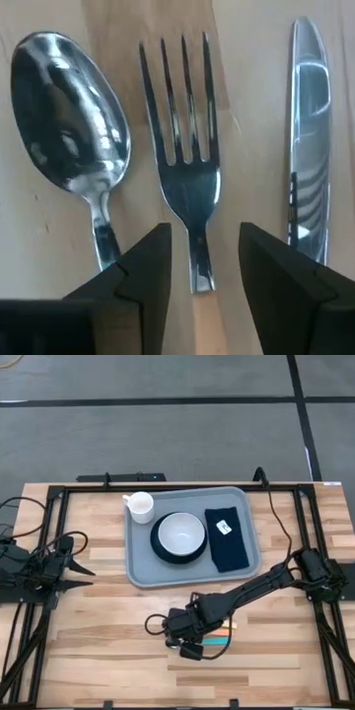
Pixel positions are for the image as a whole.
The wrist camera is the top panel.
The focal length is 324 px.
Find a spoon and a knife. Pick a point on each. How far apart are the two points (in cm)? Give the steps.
Spoon: pixel (71, 139), depth ≈ 10.9 cm
Knife: pixel (310, 148), depth ≈ 11.9 cm
Gap across the image ≈ 8.5 cm
Depth gap = 11.9 − 10.9 = 1.0 cm
Straight-line distance = √(gap across the image² + depth gap²) = √(8.5² + 1.0²) = 8.6 cm
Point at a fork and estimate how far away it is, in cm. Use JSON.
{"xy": [191, 185], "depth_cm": 12.1}
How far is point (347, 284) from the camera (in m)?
0.065
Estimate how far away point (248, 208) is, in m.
0.124
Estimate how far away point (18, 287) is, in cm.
13.4
